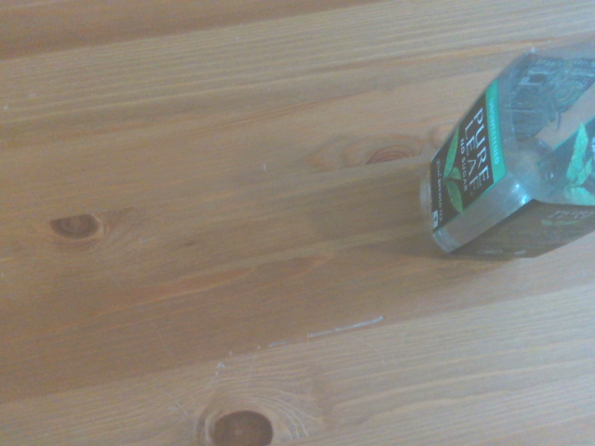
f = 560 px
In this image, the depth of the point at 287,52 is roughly 35 cm.
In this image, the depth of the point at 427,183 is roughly 33 cm.
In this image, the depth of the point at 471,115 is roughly 26 cm.
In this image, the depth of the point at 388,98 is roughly 34 cm.
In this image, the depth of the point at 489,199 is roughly 24 cm.
